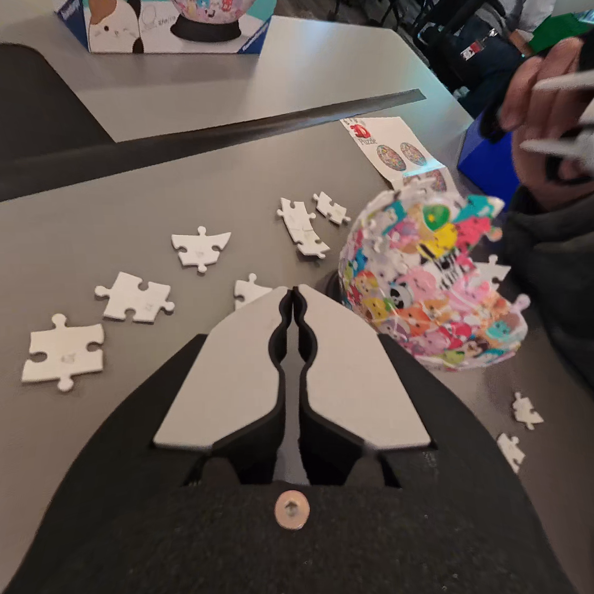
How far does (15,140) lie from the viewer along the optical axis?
0.178 m

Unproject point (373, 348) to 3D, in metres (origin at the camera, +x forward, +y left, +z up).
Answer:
(0.089, -0.024, -0.017)

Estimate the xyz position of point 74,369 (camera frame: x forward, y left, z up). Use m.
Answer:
(0.138, 0.108, -0.036)

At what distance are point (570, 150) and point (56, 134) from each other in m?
0.306

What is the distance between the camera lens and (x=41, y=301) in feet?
0.482

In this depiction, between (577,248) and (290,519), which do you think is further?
(577,248)

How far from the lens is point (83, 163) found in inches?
7.52

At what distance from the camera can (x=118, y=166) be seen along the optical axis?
20.1 centimetres

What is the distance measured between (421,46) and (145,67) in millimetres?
2259

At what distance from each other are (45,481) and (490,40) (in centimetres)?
243.7

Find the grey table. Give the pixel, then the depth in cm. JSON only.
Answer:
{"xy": [18, 460], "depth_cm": 11.8}

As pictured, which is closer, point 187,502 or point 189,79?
point 187,502

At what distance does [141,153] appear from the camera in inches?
8.45

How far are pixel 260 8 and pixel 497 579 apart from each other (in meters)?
0.429

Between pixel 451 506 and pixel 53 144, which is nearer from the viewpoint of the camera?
pixel 451 506

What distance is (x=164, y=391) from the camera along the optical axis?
7.4 cm

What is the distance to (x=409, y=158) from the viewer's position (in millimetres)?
408

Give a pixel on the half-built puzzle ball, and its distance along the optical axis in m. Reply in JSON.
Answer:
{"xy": [432, 282], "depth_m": 0.139}

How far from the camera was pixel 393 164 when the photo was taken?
37.9cm
